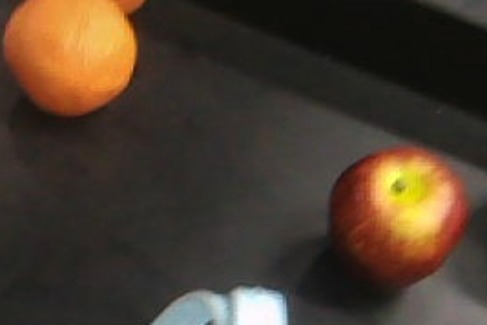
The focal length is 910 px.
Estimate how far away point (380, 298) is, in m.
0.545
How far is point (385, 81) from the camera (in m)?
0.651
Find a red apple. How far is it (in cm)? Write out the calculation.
Position in the image: (398, 212)
Endpoints: (347, 263), (446, 164)
Apparent size = sqrt((446 - 347)**2 + (263 - 164)**2) = 140 px
Actual size ~ 7.8 cm
Distance from the camera = focal length * actual size / apparent size = 910 * 7.8 / 140 = 50.7 cm
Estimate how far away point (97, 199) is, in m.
0.547
